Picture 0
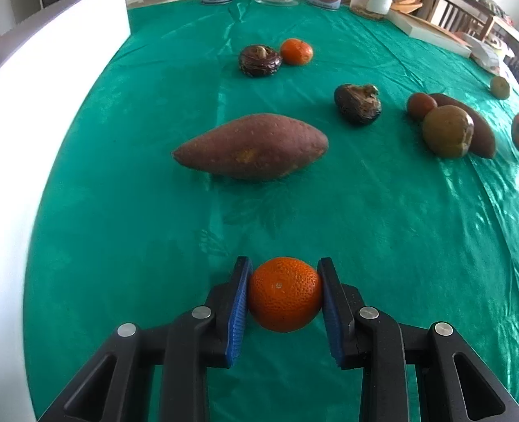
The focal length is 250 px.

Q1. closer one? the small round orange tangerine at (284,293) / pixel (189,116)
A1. small round orange tangerine at (284,293)

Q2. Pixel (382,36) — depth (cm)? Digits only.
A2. 31.8

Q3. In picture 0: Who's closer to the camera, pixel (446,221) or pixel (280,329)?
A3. pixel (280,329)

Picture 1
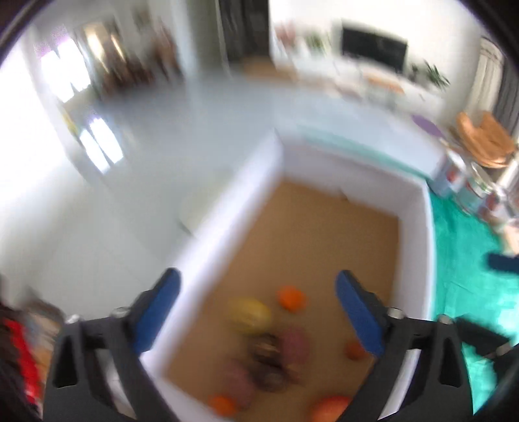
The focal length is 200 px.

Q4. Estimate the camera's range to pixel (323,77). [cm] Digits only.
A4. 205.6

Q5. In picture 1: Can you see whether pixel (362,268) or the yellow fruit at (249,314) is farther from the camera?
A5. pixel (362,268)

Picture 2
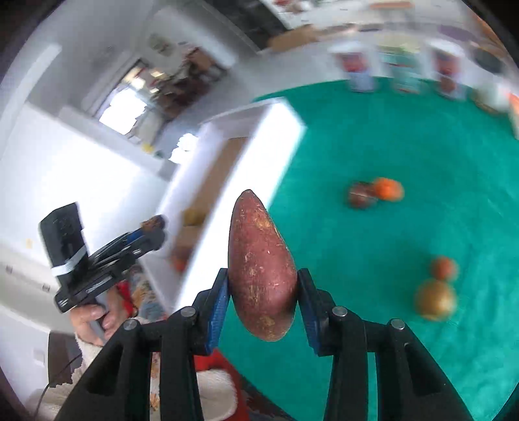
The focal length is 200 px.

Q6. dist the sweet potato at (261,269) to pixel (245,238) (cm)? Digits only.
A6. 1.9

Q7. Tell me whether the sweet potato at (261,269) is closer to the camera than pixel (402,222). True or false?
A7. True.

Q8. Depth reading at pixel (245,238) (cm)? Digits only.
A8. 10.3

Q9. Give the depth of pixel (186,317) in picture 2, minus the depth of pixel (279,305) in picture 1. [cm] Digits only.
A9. -20.8

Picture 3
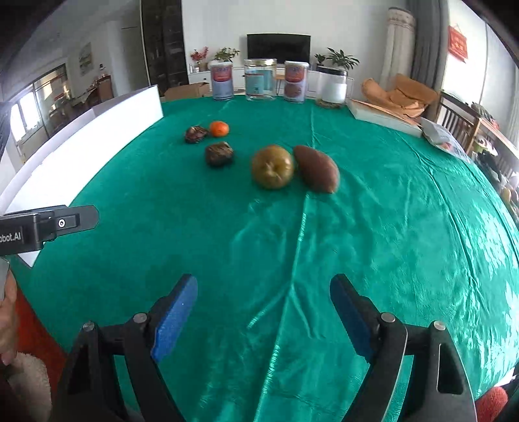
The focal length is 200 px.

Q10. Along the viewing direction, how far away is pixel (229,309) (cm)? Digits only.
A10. 13.8

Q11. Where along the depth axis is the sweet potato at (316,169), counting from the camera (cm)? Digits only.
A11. 20.2

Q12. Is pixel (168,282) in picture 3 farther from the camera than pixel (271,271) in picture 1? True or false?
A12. False.

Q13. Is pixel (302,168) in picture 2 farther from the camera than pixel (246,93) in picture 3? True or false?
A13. False.

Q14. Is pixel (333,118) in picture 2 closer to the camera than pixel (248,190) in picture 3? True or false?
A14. False.

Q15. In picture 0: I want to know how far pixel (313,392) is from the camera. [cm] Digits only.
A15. 10.0

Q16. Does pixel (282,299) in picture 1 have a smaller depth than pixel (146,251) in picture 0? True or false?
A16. False.

